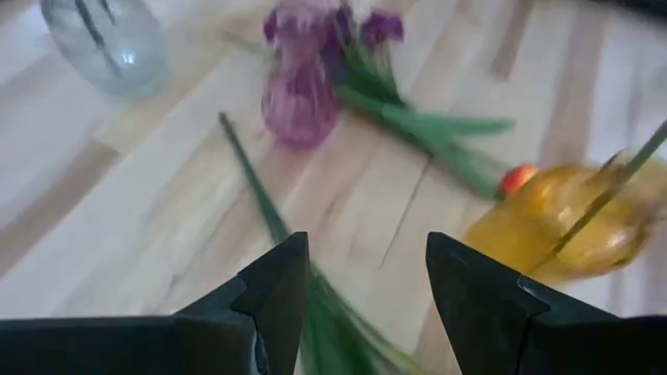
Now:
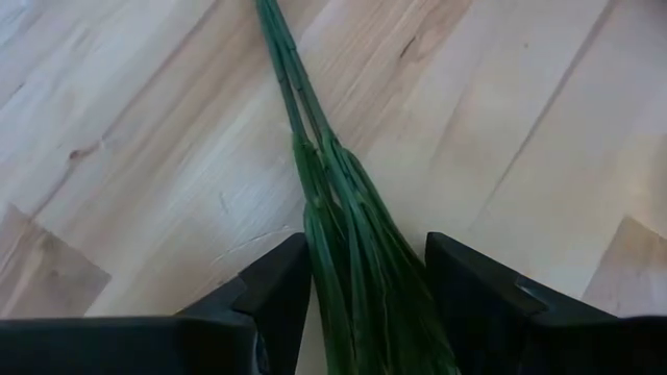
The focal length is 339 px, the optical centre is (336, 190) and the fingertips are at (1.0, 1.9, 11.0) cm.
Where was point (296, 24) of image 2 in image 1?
[278, 205]
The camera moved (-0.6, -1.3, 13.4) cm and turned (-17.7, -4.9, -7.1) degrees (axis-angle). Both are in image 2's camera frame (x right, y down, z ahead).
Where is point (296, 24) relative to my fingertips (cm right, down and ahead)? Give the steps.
In image 1: (278, 205)
Lens distortion: small
Without the rotation = (278, 205) rotated by (17.7, 4.9, 7.1) degrees = (311, 93)
Parallax in y = 93 − 24 = 69 px
Pixels from centre = 93 − 190 = -97 px
Depth = (focal length × move down − pixels from centre × move ahead) ÷ parallax = (339 × (-1.3) − (-97) × 13.4) ÷ 69 = (-440.7 − (-1299.8)) ÷ 69 = 859.1 ÷ 69 = 12.5 cm
Right of the camera = (x − centre x) × depth ÷ focal length = (296 − 336) × 12.5 ÷ 339 = -1.5 cm
Down from the camera = (y − centre y) × depth ÷ focal length = (24 − 190) × 12.5 ÷ 339 = -6.1 cm
Offset = (right, down, depth) − fingertips = (-1.5, -6.1, 12.5) − (1.0, 1.9, 11.0) = (-2.5, -8.0, 1.5) cm
Between the fingers? no
